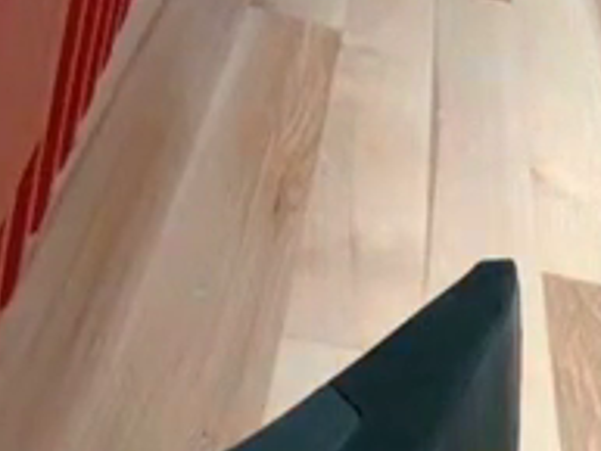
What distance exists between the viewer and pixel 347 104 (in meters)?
0.424

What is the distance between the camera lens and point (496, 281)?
9.8cm

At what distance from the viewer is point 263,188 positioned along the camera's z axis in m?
0.368

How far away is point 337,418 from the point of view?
0.072 metres

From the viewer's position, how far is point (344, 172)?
385 mm

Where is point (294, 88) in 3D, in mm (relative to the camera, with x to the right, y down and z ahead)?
(-1, -56, 424)

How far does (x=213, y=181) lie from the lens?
366 millimetres

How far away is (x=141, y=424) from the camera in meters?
0.281

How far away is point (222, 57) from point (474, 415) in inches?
14.40

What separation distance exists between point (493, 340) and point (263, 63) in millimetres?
359

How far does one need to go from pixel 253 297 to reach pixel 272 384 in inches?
1.38

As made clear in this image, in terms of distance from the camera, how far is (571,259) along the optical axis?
1.211ft

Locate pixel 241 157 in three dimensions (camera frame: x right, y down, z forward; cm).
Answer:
(-1.9, -2.5, 38.1)

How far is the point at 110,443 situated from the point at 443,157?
18.6cm

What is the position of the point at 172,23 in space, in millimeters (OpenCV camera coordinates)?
(-51, -86, 444)

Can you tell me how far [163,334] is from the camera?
30.6cm

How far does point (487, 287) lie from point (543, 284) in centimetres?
26.9
